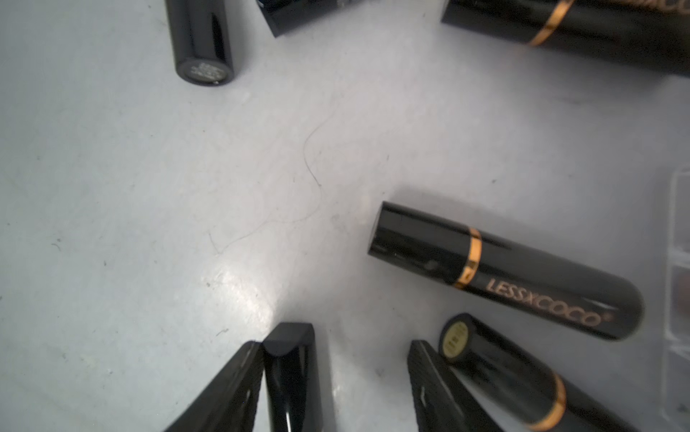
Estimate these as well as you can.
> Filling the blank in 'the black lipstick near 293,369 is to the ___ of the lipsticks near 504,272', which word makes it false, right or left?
Right.
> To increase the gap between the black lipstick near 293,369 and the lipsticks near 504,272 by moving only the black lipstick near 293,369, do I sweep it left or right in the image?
Left.
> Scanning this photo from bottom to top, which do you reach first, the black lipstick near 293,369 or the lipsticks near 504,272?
The black lipstick.
